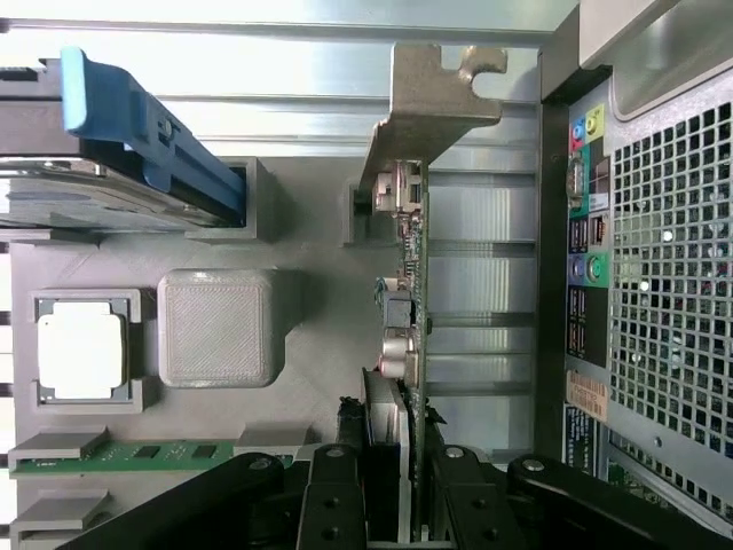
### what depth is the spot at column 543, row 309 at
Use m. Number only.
0.241

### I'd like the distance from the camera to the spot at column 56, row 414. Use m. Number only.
0.241

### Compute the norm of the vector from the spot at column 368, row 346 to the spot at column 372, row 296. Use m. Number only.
0.028

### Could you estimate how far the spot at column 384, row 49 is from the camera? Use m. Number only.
0.251

